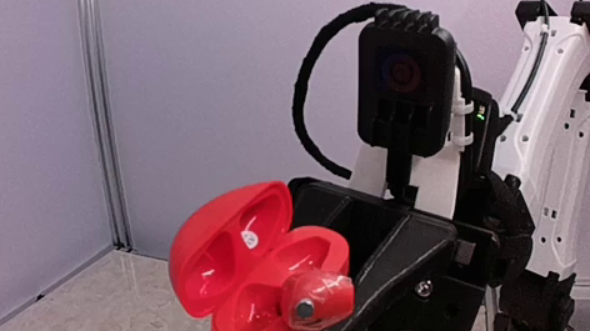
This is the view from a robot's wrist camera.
How far should the jaws open to grab the lid located at (234, 230)? 2.1 cm
